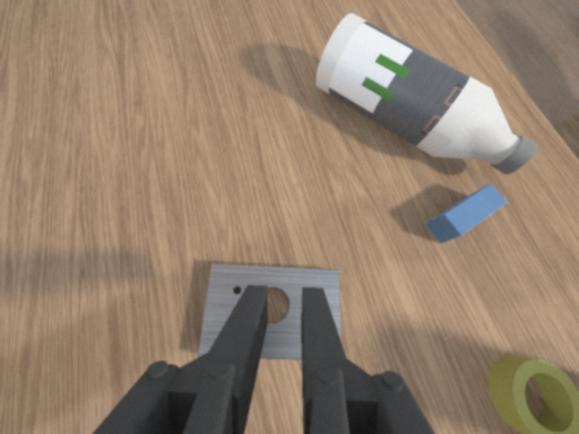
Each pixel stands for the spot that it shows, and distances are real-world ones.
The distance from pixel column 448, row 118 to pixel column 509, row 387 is 7.6 inches.
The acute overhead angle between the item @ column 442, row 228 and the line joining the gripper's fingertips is 33°.
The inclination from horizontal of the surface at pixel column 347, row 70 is 64°.
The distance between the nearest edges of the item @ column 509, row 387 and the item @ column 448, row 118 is 5.5 inches.
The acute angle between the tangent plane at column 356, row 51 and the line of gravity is 53°.
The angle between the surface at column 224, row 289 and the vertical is 90°.
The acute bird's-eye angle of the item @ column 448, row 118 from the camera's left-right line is 35°.
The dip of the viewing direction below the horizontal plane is 68°.
